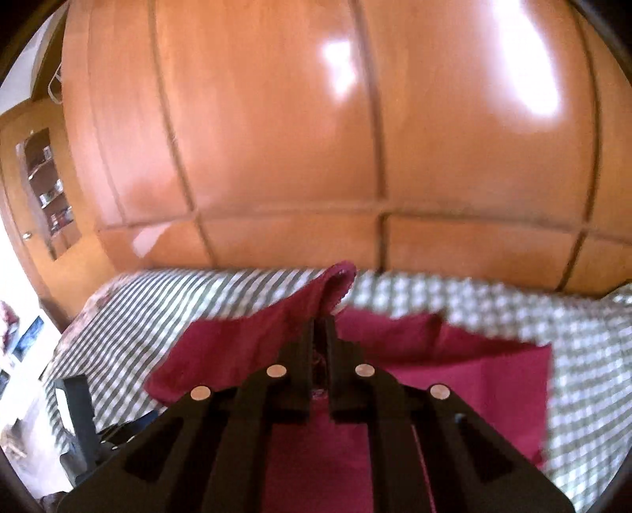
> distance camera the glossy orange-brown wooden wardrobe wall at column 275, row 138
34.4 cm
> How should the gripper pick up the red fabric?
Pinch the raised fold gently between the jaws and lift slowly.
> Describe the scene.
A dark gripper reaches over a bed covered with a checked sheet, where a crumpled dark red cloth lies. Glossy orange-brown wooden panels rise behind the bed. On the left, a wooden unit has a small niche with items on its shelves.
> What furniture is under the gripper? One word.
Bed
